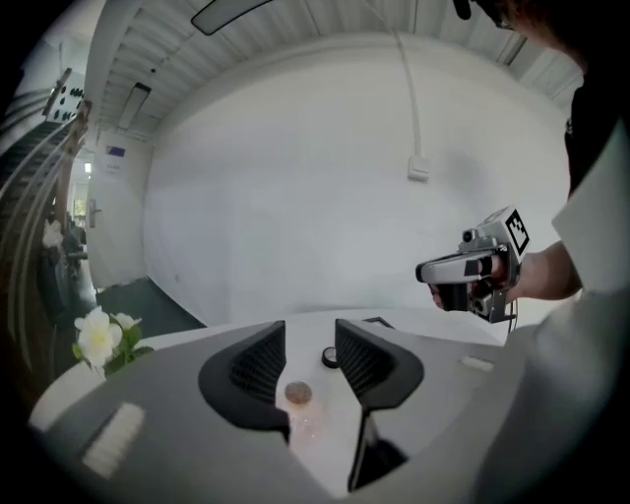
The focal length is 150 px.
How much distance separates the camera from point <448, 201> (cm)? 49.0 cm
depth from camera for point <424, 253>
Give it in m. 0.547 m
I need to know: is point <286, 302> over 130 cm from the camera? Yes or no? no
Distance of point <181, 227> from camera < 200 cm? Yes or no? yes
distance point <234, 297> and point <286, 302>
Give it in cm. 40.2 cm
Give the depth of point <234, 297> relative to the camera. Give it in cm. 89.6 cm
